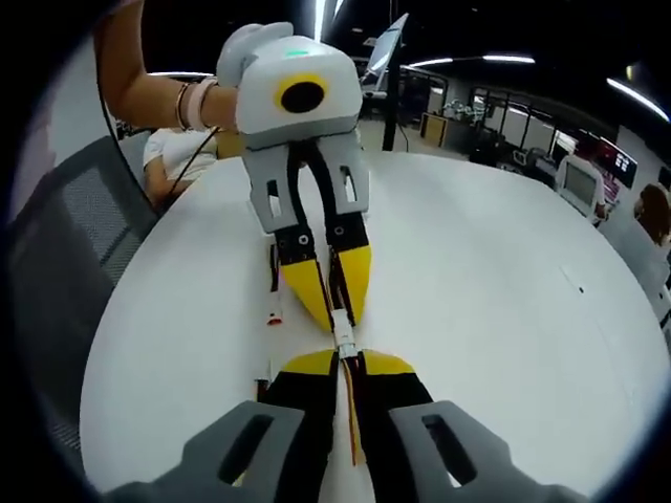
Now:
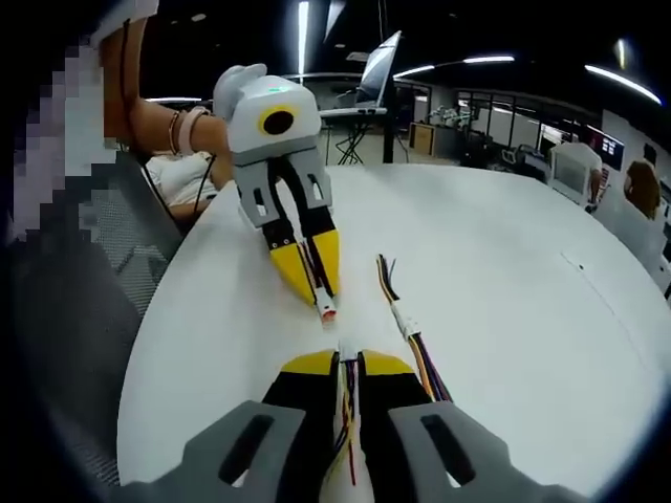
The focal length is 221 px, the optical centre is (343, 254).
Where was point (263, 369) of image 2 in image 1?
[194, 368]
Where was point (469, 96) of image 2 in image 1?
[485, 93]
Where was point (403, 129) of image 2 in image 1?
[415, 119]
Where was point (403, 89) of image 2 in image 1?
[419, 79]
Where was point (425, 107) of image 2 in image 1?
[439, 99]
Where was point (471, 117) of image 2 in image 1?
[485, 114]
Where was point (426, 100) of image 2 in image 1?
[441, 92]
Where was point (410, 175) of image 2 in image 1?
[405, 165]
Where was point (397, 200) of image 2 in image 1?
[383, 192]
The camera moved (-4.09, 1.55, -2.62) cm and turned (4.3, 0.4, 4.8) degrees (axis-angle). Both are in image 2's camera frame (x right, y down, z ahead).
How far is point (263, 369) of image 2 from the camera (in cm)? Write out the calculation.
Same point in image 1: (194, 368)
Lens distortion: too large to triangulate
Depth ≈ 13.1 cm
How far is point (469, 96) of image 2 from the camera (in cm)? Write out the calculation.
Same point in image 1: (485, 93)
Lens distortion: too large to triangulate
Depth ≈ 342.1 cm
